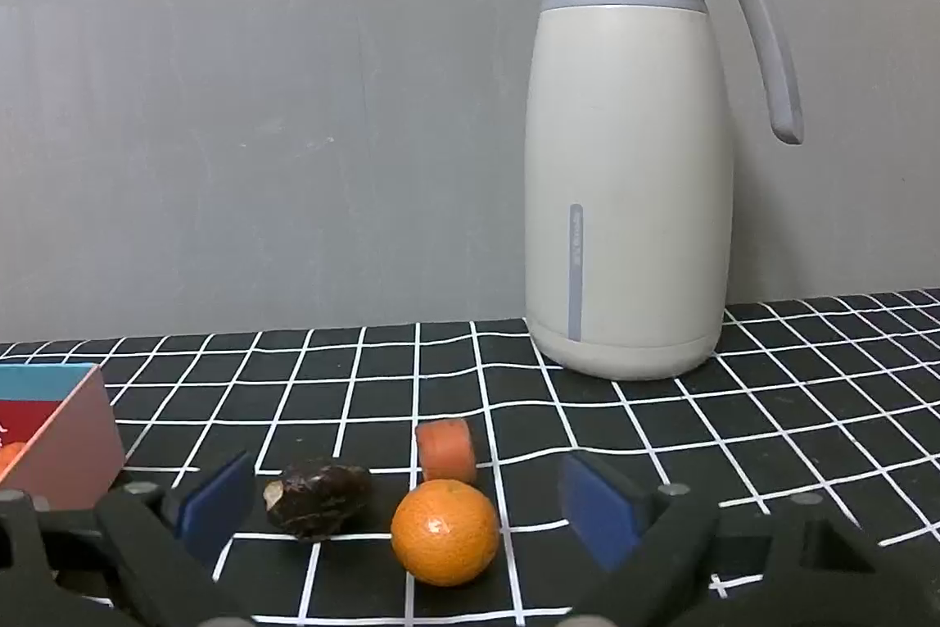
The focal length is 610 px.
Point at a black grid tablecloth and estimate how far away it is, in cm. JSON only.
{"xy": [833, 414], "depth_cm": 27.2}
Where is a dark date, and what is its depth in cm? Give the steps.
Location: (318, 494)
Opposite edges: (266, 509), (371, 491)
Span in the image = sqrt((371 - 266)^2 + (509 - 491)^2) = 107 px
Physical span ≈ 4.2 cm
Depth = focal length * physical span / span in the image = 610 * 4.2 / 107 = 23.9 cm
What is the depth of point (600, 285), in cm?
31.5
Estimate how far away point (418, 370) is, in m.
0.371
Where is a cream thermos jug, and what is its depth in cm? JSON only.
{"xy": [628, 168], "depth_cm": 29.1}
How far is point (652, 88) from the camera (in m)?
0.277
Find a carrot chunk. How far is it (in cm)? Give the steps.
Location: (445, 451)
Opposite edges: (418, 456), (474, 450)
Span in the image = sqrt((474 - 418)^2 + (456 - 450)^2) = 56 px
Physical span ≈ 2.3 cm
Depth = focal length * physical span / span in the image = 610 * 2.3 / 56 = 25.1 cm
